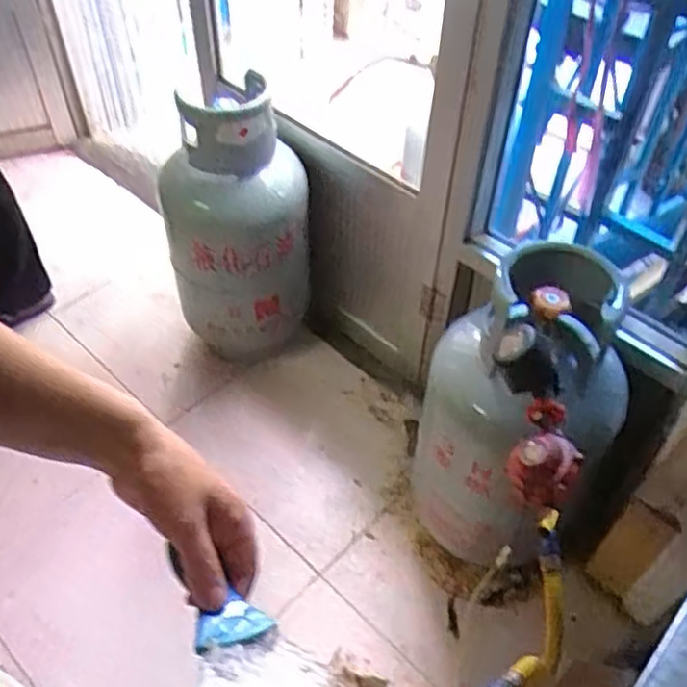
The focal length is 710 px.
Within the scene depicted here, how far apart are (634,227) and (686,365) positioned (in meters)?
0.435

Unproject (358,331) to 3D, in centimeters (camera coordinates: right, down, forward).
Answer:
(4.0, -3.2, 187.3)

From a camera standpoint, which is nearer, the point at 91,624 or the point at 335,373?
the point at 91,624

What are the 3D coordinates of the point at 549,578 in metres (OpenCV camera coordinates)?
(0.239, 0.273, 0.818)

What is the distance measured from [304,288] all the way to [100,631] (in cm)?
80.4

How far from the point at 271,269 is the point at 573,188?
769 mm

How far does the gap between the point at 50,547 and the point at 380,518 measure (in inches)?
26.28

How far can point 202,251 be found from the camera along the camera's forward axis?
5.176 feet

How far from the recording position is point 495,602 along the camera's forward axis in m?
1.372

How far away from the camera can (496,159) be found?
126.9 cm

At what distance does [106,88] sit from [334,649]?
210.6cm

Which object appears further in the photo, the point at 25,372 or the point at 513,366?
the point at 513,366

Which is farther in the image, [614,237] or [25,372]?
[614,237]

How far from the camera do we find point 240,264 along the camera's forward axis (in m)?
1.551

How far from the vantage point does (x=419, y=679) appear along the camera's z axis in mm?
1285

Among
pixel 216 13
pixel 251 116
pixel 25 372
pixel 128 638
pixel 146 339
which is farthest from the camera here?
pixel 146 339

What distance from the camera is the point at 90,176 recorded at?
2627 mm

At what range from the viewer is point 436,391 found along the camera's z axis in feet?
3.895

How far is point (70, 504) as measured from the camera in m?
1.384

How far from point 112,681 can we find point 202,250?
88.0 cm

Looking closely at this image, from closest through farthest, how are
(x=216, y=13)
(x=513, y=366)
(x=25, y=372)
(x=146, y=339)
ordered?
1. (x=25, y=372)
2. (x=513, y=366)
3. (x=216, y=13)
4. (x=146, y=339)

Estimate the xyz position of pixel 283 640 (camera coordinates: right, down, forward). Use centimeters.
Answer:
(-11.5, 56.6, 134.4)

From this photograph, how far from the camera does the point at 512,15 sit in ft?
2.902
